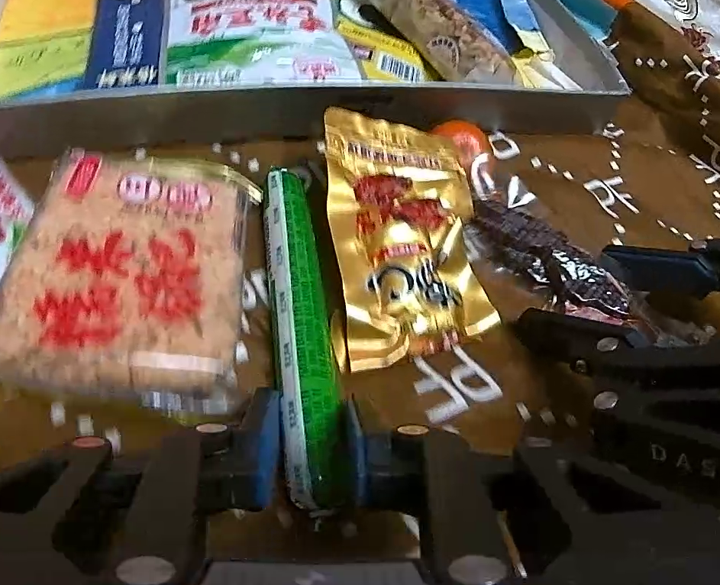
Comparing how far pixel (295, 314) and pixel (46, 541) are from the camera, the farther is pixel (295, 314).
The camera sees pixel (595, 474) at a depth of 0.084 m.
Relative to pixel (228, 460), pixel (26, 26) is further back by 0.142 m.
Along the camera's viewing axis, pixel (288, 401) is 0.153 m out.
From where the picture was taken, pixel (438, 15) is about 0.276 m away.
